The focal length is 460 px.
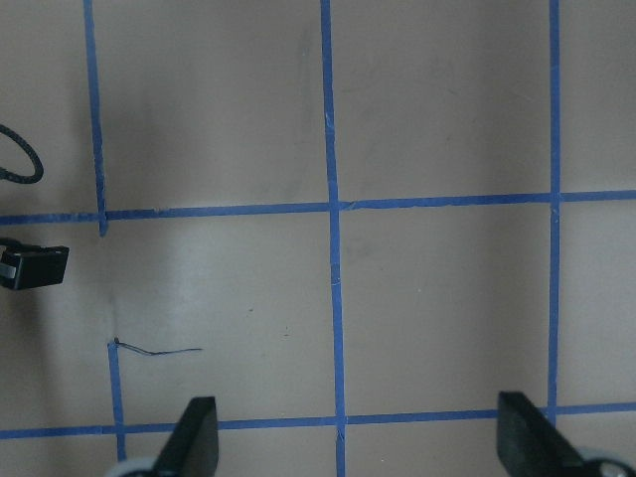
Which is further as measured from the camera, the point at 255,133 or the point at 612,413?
the point at 612,413

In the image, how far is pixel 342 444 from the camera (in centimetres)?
52.1

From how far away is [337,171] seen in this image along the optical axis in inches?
19.35

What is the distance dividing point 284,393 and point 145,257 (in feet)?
0.697

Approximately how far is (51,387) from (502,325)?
0.503 metres

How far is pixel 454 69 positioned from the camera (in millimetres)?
483

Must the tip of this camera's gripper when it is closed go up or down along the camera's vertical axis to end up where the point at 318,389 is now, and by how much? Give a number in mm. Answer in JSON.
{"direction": "down", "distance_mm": 110}

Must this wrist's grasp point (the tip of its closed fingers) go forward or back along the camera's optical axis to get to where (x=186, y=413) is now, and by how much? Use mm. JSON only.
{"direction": "back", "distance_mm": 27}

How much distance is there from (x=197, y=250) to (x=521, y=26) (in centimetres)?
41.5

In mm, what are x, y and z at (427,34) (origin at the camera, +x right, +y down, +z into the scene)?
(112, -212, 479)

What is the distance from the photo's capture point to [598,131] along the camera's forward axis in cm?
49.1

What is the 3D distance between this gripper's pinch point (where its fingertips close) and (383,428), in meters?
0.396

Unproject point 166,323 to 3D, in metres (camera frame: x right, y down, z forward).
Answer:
(-0.168, 0.093, 0.505)

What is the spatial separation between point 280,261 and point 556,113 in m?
0.333

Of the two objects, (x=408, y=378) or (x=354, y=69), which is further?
(x=408, y=378)

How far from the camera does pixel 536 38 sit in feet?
1.578

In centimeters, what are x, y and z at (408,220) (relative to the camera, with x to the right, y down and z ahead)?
(9.6, -2.0, 49.7)

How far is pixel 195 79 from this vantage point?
18.91 inches

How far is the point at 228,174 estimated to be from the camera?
49.0 centimetres

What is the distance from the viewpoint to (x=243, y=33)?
47.7 cm

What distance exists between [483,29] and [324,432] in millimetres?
468

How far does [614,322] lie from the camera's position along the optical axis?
0.512 m

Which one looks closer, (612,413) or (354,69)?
(354,69)

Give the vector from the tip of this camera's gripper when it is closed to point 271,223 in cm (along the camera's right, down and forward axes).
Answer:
(-6.4, -7.4, 33.6)

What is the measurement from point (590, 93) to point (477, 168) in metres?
0.142
